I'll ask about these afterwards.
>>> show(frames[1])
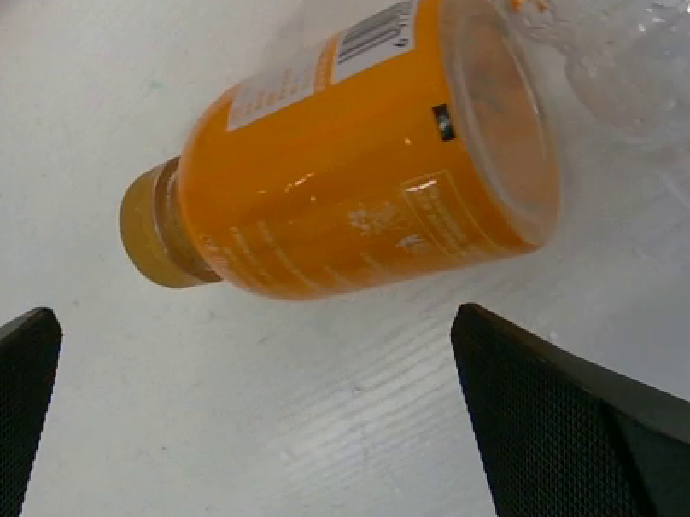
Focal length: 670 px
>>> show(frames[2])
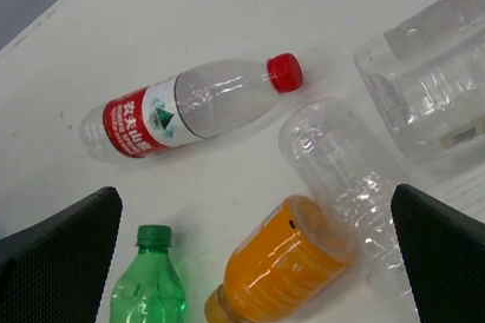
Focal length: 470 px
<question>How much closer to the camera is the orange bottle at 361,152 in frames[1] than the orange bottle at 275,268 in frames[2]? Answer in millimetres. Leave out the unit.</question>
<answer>176</answer>
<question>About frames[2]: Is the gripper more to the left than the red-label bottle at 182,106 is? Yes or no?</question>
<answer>No.</answer>
